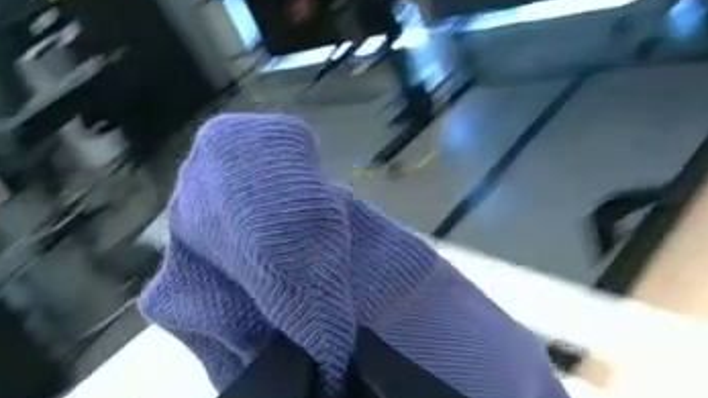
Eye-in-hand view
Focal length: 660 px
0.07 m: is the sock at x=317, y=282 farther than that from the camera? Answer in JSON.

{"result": true}

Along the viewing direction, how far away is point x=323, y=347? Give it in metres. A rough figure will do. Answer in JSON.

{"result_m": 0.09}

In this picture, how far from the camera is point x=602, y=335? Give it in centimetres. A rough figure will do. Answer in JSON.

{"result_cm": 27}

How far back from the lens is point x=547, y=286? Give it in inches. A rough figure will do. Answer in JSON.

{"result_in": 11}

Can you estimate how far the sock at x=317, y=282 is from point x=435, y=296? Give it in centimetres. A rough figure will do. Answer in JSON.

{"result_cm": 3}

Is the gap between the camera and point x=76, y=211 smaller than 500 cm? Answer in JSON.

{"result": true}

